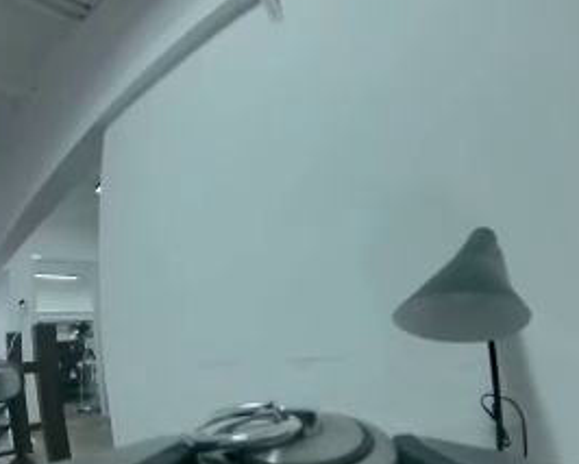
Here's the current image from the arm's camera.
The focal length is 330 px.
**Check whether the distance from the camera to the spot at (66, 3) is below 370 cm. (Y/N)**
Y

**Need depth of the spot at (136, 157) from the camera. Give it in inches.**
49.5

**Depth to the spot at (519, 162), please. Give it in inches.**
20.0

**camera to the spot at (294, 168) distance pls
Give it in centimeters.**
78.5

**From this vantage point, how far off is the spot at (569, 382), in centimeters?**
39.4

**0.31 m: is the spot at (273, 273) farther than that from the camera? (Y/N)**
Y

